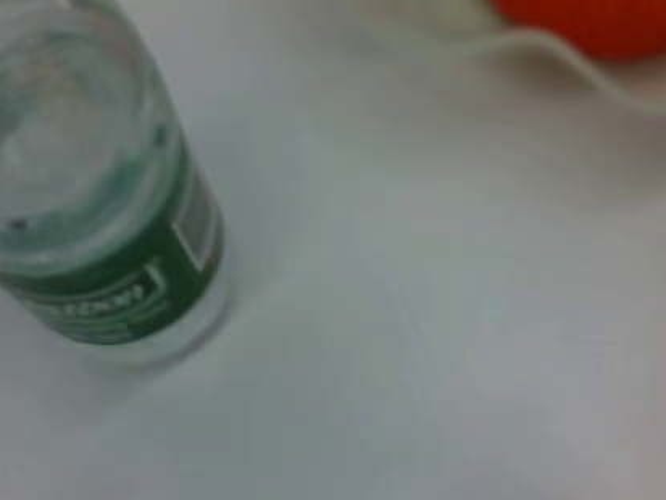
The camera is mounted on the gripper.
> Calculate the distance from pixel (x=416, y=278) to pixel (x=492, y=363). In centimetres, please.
Around 3.3 centimetres.
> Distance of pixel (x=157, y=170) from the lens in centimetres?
Around 20.2 centimetres.
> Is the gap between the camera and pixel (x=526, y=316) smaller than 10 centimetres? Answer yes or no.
No.
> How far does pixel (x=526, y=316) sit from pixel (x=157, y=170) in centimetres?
Around 12.3 centimetres.
